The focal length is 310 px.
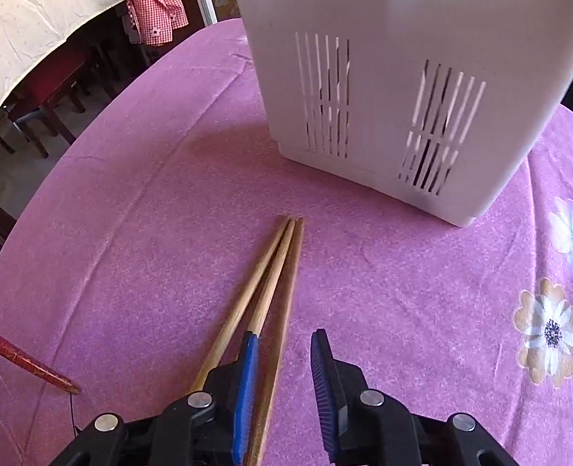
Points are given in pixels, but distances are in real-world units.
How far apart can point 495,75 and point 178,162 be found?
20.0cm

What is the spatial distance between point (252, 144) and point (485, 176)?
15.1 centimetres

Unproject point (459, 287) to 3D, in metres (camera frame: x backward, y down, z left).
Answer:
(-0.144, 0.027, -0.094)

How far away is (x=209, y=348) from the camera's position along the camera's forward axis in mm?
144

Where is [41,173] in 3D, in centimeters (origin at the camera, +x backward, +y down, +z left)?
(-142.1, -42.1, 149.7)

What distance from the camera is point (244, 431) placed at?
0.068 meters

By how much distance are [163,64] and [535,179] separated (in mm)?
392

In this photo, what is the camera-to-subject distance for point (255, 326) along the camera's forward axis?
143 mm

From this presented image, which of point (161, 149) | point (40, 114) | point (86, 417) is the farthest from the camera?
point (40, 114)

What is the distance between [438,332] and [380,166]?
91 millimetres

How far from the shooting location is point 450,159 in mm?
123

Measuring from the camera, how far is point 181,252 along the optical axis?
6.81 inches

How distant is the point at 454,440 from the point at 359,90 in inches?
5.14

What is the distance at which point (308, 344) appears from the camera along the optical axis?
0.458 feet

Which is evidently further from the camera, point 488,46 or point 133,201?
point 133,201

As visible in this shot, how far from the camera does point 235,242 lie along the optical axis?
17.2 cm

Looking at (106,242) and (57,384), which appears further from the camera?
(106,242)

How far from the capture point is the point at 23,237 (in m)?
0.204

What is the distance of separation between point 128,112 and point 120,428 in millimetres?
292

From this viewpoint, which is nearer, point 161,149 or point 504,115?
point 504,115

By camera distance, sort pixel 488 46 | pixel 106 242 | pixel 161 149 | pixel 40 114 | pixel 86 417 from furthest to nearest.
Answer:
pixel 40 114
pixel 161 149
pixel 106 242
pixel 86 417
pixel 488 46

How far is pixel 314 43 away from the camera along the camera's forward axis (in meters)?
0.110

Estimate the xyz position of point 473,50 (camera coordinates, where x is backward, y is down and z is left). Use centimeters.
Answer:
(-7.6, -6.4, -6.3)
